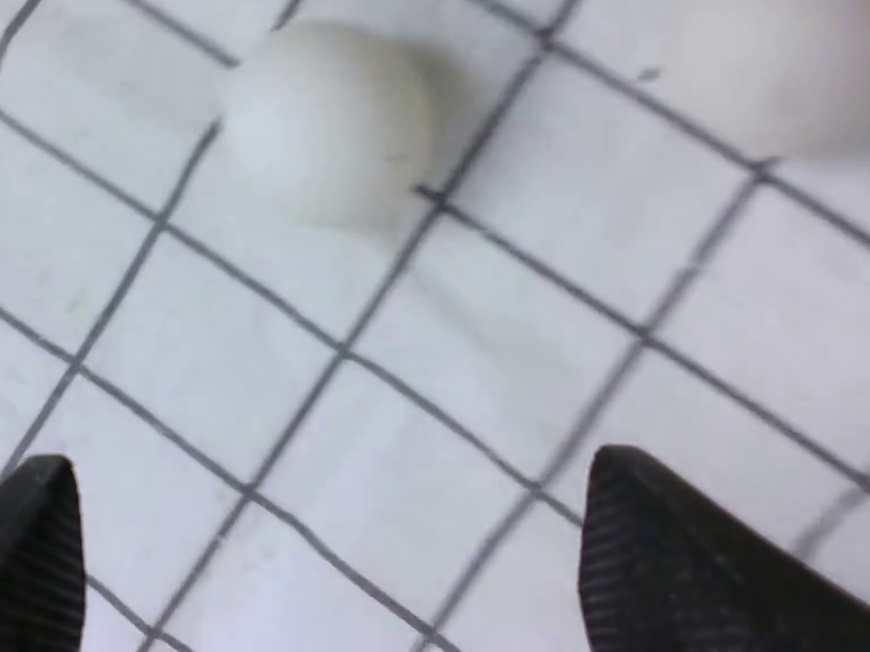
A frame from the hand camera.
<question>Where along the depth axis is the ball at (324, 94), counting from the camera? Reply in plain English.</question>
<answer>The camera is separated from the ball at (324, 94) by 19.8 cm.</answer>
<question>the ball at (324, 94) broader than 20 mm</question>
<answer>yes</answer>
